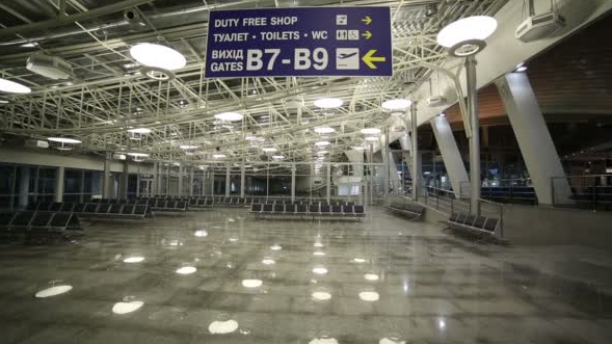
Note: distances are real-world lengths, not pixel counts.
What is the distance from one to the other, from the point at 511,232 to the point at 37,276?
1271 centimetres

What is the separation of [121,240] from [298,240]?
19.2ft

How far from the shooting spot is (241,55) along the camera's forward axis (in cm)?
488

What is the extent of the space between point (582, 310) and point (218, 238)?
8.84 m

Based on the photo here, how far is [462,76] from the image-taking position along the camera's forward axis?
12.3 m

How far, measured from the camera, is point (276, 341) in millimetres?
2900

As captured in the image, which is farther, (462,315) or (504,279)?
(504,279)

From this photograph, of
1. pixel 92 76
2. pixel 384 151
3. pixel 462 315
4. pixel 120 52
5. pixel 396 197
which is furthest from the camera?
pixel 384 151

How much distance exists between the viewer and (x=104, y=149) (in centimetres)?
1992

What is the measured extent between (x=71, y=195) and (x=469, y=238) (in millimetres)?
32103

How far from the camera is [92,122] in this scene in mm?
16218

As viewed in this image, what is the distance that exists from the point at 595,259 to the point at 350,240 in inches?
246

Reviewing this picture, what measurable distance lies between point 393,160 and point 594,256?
62.6 feet

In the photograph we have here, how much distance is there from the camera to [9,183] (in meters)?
18.9

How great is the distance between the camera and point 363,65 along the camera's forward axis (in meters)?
4.81

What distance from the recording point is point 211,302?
3848 millimetres

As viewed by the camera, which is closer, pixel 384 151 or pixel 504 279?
pixel 504 279

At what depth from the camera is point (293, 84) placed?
38.0 ft

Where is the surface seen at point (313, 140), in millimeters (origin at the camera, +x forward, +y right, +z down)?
(24053, 666, -2918)

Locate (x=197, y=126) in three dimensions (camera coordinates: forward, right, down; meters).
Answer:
(22.86, -9.68, -4.08)

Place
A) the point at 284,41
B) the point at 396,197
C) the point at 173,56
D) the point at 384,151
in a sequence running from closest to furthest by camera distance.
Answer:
the point at 284,41
the point at 173,56
the point at 396,197
the point at 384,151

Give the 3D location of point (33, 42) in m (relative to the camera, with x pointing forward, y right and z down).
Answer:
(7.47, -7.96, -3.79)
